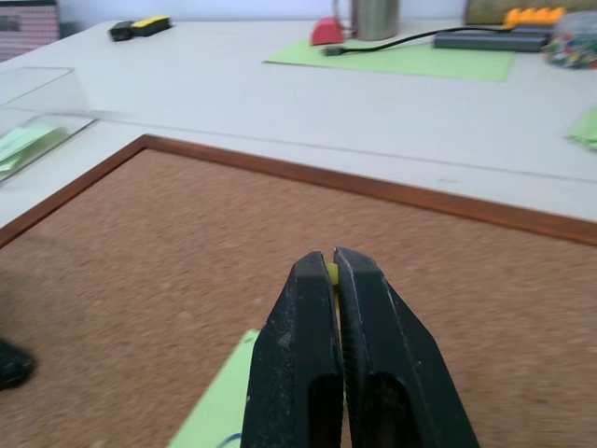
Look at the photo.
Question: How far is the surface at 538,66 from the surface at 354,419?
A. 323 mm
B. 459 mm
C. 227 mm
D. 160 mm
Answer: B.

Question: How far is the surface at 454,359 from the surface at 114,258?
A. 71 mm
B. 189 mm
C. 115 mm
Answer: B.

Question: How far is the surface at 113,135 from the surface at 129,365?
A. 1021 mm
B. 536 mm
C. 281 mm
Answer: C.

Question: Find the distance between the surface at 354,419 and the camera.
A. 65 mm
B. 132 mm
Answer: A.

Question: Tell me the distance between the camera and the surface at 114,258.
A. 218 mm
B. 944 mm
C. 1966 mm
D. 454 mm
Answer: A.

